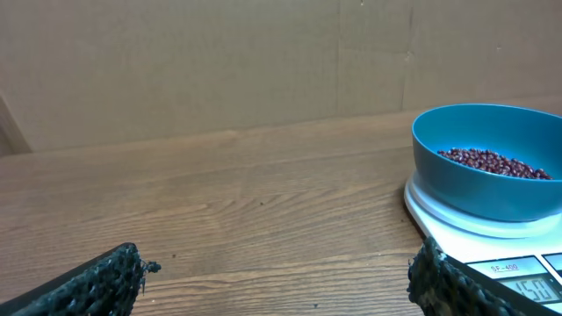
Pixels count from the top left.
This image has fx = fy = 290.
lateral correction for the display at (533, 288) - right
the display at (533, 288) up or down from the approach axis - down
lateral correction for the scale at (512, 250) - right
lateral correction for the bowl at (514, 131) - right
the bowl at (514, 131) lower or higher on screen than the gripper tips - higher
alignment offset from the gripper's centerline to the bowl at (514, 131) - right by 11.0 inches / down by 1.9 inches
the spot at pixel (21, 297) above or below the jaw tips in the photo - below
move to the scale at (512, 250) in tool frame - right by 8.4 inches / down by 4.7 inches / forward by 5.0 inches
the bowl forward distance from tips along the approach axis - 9.8 inches
